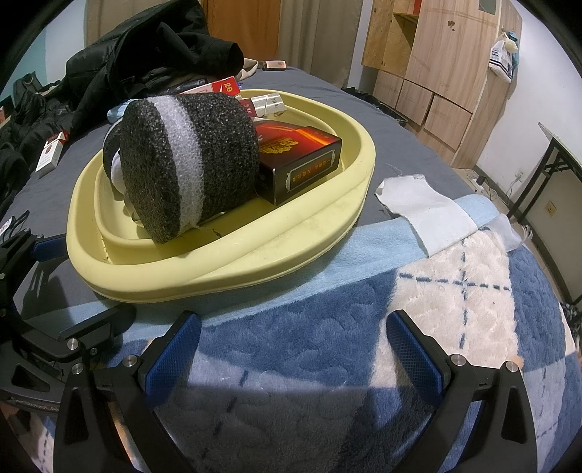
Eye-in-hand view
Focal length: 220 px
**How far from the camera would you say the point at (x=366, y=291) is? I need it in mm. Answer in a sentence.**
Along the camera's viewing axis, the point at (x=366, y=291) is 117 millimetres out.

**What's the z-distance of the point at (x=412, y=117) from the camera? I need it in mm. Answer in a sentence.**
The point at (x=412, y=117) appears at a camera distance of 1492 millimetres.

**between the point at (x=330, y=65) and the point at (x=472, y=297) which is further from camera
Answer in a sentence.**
Of the point at (x=330, y=65) and the point at (x=472, y=297), the one sitting further away is the point at (x=330, y=65).

